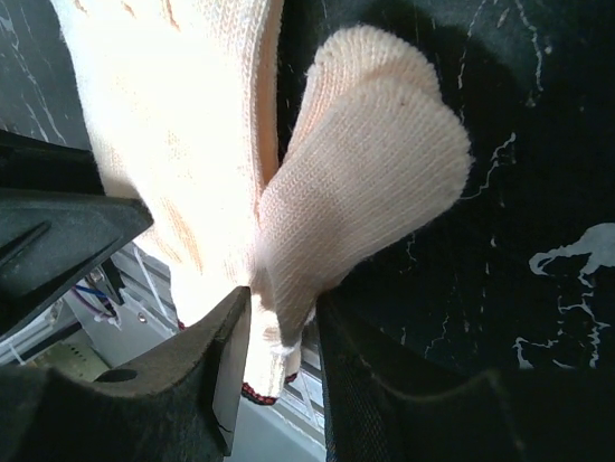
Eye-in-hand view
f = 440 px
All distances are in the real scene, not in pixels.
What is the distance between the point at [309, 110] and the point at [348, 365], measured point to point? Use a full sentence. The point at [348, 365] lies at a distance from the point at [309, 110] of about 5.4 cm.
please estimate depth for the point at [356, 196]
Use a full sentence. The distance from the camera to the point at [356, 196] comes out to 9.7 cm.
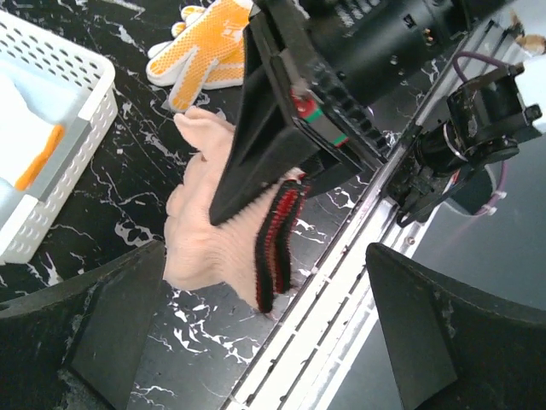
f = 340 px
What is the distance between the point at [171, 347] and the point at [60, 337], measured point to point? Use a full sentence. The point at [60, 337] lies at a distance from the point at [171, 347] of about 29.1 cm.
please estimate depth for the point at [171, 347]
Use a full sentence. The distance from the camera to the point at [171, 347] comes out to 33.9 cm.
